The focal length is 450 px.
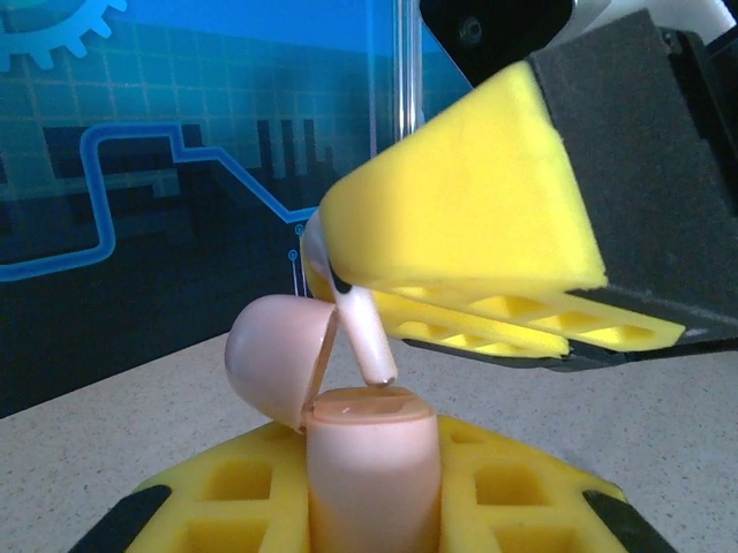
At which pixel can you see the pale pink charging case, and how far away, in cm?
(371, 461), 5.8 cm

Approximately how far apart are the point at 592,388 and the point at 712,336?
0.472 m

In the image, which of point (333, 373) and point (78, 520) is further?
point (333, 373)

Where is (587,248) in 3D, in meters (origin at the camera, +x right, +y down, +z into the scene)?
(0.028, -0.004, 0.058)

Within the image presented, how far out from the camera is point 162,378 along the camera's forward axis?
538 mm

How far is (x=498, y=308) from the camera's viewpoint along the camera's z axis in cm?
7.4

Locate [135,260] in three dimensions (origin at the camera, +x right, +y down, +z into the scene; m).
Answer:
(-0.287, -0.018, 0.549)

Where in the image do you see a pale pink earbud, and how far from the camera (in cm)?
(367, 340), 7.1 cm

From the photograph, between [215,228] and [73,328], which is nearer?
[73,328]

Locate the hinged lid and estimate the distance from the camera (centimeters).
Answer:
(277,357), 6.4 centimeters

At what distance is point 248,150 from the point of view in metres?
0.641

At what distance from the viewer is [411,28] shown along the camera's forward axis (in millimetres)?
790

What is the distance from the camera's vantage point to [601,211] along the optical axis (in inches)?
2.37

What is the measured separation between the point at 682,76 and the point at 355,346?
8.2cm

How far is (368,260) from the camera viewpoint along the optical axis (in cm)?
6.5

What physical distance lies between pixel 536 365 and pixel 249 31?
64.5 centimetres

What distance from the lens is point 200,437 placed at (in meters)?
0.430

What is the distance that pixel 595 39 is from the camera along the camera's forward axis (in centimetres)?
6.9

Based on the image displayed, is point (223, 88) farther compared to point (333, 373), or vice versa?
point (223, 88)

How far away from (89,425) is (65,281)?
16.2 centimetres
